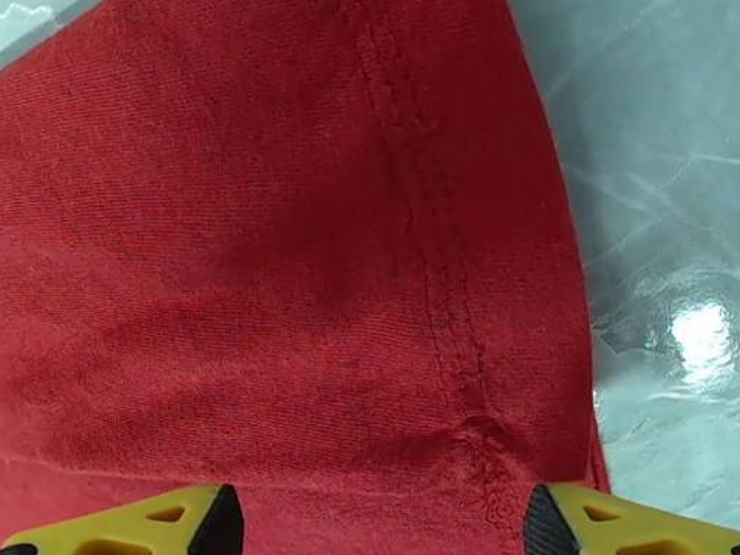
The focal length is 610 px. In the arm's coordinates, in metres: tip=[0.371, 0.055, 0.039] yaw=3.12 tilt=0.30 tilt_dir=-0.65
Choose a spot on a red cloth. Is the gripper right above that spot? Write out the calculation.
Red cloth: pixel (246, 233)
Where the gripper would land: (423, 428)
Offset right in the picture ≈ -0.033 m
Offset up in the picture ≈ 0.037 m
Picture right, in the arm's axes = (cos(yaw), sin(yaw)) = (cos(3.12), sin(3.12)) = (-1.000, 0.022)
Picture up, in the arm's axes = (-sin(yaw), cos(yaw)) = (-0.022, -1.000)
Move = offset right · picture right + offset up · picture up = -0.033 · (-1.000, 0.022) + 0.037 · (-0.022, -1.000) = (0.032, -0.038) m
Target = tip + move = (0.371, 0.055) + (0.032, -0.038) = (0.403, 0.017) m
Length of the move = √(0.032² + (-0.038)²) = 0.050 m
Lined up (within 0.02 m)? 0.050 ≥ 0.02, so no
